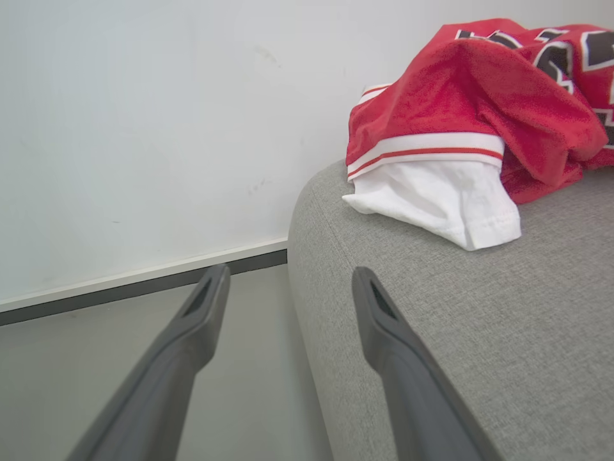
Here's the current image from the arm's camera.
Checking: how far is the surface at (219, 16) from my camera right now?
about 481 mm

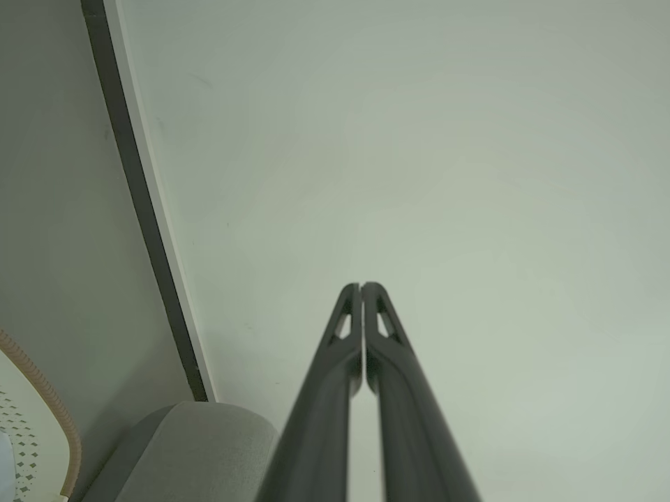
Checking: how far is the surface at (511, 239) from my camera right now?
about 721 mm

